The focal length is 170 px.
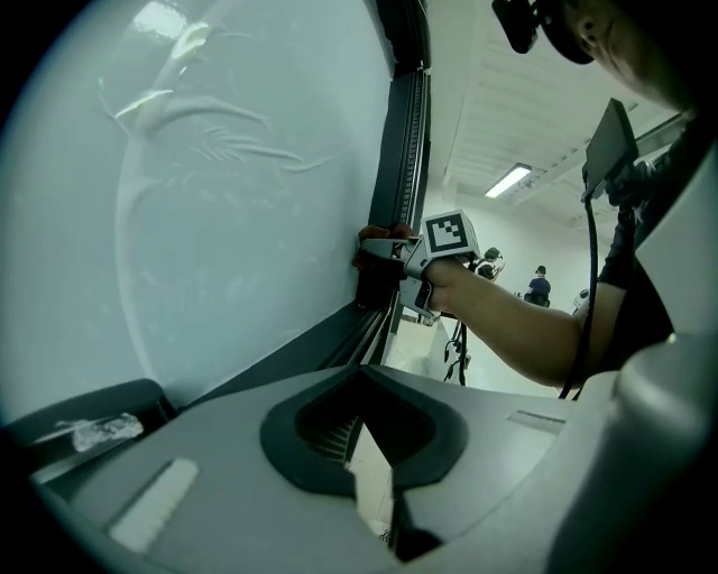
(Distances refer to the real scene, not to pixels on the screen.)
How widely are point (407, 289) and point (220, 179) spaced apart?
0.860 feet

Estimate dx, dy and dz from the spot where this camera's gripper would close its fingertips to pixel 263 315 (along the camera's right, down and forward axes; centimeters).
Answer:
(-10.3, -2.3, 4.2)

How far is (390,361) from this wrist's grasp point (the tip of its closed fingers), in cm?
200.8

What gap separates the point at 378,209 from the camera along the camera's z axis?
1.242ft

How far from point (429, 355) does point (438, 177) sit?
3419 mm

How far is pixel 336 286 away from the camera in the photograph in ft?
1.004

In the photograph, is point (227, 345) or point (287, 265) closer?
point (227, 345)

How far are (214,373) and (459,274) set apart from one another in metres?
0.294

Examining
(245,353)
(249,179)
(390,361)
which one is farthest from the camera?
(390,361)

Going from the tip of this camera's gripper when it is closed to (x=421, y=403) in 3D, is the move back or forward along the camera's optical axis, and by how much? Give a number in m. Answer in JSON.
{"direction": "back", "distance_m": 0.048}

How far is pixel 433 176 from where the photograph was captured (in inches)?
118.61

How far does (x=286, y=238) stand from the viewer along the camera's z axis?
0.531ft

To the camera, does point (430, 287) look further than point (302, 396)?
Yes

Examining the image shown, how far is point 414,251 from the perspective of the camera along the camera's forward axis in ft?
0.784

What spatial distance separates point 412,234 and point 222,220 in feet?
0.911

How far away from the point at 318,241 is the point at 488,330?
0.259m

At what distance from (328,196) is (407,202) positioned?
23.0 cm

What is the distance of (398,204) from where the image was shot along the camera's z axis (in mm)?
366

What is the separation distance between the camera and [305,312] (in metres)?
0.226

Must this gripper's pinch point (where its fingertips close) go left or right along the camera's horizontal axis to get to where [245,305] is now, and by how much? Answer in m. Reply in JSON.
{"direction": "left", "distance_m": 0.107}

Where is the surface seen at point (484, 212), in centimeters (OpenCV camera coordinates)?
(271.4, -159.4, 306.2)

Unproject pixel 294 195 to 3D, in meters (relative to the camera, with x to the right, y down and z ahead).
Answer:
(-0.067, -0.091, 0.155)

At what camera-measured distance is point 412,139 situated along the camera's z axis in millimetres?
326

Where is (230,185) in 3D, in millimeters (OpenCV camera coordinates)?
(-91, -70, 91)

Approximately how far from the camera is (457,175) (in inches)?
111.71

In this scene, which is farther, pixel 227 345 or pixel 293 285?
pixel 293 285

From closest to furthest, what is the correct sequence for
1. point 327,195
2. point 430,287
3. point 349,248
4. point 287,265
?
point 287,265, point 327,195, point 430,287, point 349,248
